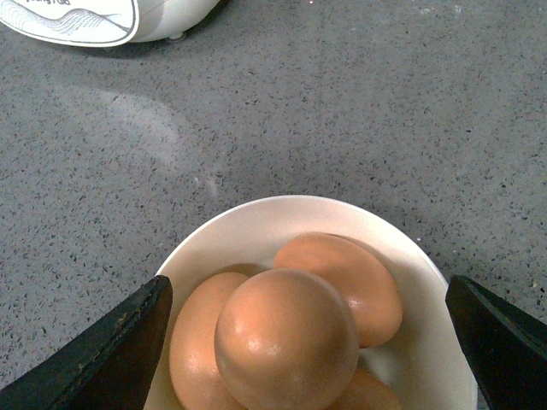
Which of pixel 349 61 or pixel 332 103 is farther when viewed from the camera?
pixel 349 61

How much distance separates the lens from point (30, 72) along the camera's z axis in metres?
0.286

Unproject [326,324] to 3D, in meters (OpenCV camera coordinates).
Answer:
(0.013, 0.028, 0.084)

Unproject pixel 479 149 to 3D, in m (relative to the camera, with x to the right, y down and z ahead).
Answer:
(0.121, -0.036, 0.200)

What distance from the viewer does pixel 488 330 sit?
0.268ft

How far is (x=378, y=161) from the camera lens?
0.203 m

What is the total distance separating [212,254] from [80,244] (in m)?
0.102

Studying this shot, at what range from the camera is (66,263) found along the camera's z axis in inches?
7.43

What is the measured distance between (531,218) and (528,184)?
0.85 inches

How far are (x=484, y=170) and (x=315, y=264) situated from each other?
12.8 cm

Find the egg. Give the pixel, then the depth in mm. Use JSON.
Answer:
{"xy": [287, 341], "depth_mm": 79}

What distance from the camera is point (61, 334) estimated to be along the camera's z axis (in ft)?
0.554

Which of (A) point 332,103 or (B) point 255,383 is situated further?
(A) point 332,103

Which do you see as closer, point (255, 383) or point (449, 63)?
point (255, 383)

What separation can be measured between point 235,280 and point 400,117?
0.155m

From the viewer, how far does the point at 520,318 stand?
78 millimetres

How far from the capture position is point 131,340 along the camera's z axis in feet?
0.261

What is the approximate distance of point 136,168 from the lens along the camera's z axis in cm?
21.9
